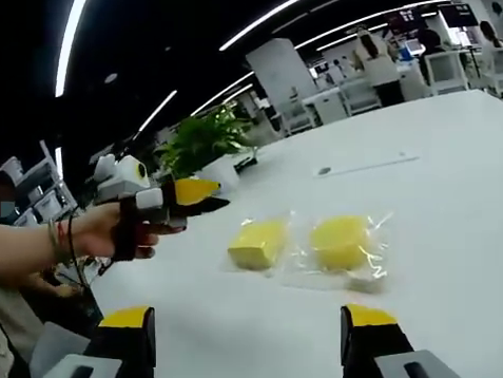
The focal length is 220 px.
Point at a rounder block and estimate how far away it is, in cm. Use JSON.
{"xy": [339, 242], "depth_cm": 26.3}
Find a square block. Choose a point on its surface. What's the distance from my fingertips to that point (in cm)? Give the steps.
Where the fingertips would meet: pixel (265, 303), depth ≈ 12.8 cm
Square block: pixel (258, 244), depth ≈ 35.2 cm
Ahead = object depth − fingertip depth = 35.2 − 12.8 = 22.4 cm
Right of the fingertips ≈ 0.8 cm
Down from the fingertips ≈ -0.4 cm
Total distance = √(ahead² + right² + down²) = √(22.4² + 0.8² + (-0.4)²) = 22.4 cm
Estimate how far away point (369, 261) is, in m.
0.24
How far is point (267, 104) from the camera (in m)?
5.08
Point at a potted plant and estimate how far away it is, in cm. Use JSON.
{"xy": [209, 144], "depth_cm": 78.3}
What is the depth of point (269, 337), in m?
0.24
